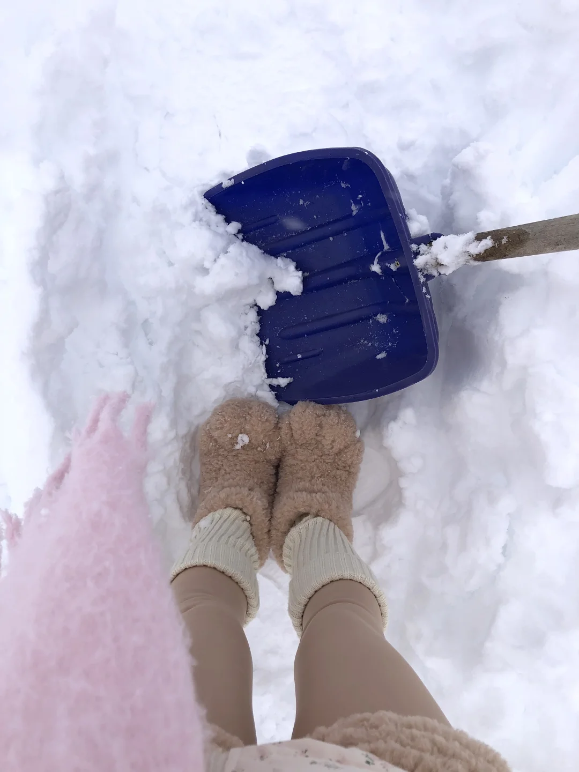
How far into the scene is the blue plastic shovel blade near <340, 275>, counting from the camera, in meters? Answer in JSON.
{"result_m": 0.920}
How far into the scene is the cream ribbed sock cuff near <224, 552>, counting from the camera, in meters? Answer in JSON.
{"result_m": 0.853}
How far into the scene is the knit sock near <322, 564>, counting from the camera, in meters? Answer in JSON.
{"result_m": 0.843}
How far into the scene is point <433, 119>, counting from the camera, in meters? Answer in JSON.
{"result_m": 0.914}
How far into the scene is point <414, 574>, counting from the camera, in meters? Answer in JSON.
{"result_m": 1.007}
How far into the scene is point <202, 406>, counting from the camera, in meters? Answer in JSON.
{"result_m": 1.005}
